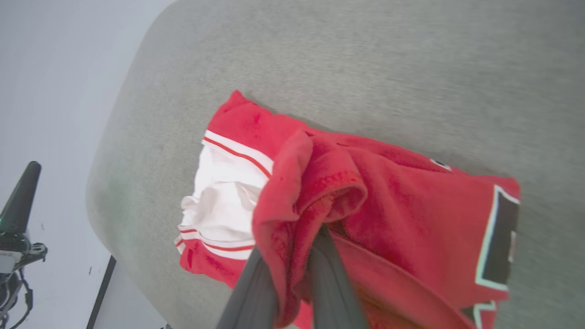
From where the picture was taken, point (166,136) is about 31.3 centimeters away.
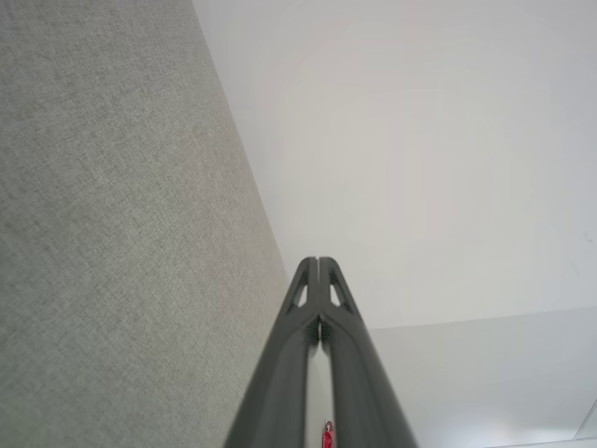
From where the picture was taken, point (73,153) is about 15.7 centimeters away.
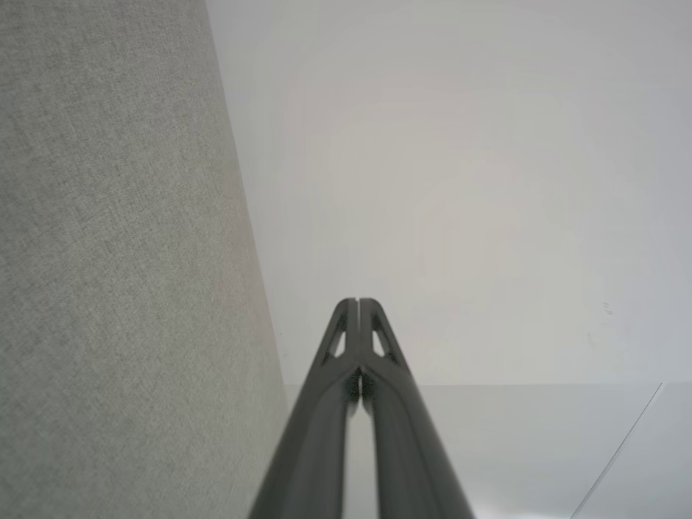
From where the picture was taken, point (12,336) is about 13.6 centimeters away.
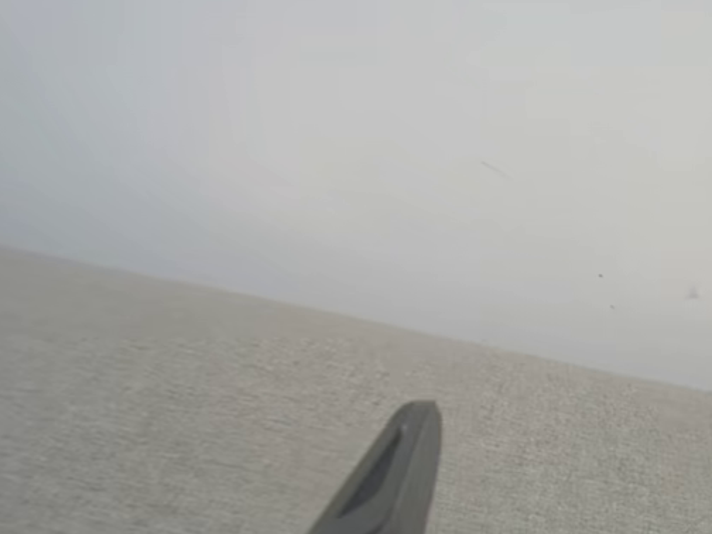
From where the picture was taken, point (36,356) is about 32.7 centimeters away.
